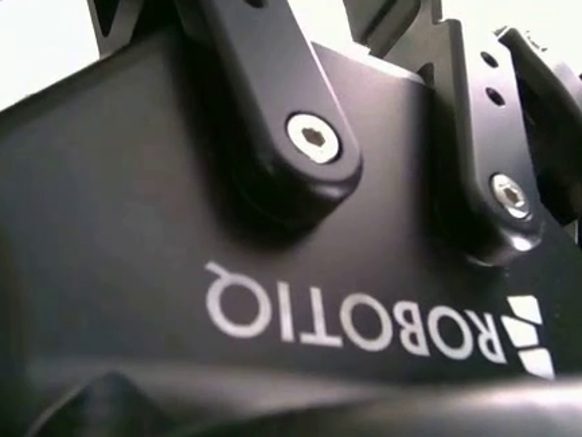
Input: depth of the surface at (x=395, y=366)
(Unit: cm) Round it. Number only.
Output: 7
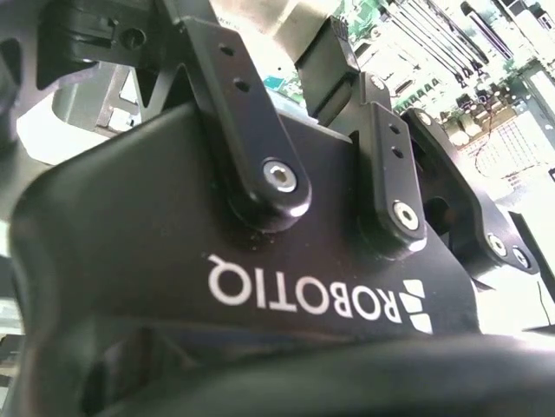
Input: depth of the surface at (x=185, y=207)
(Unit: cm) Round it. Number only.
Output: 7
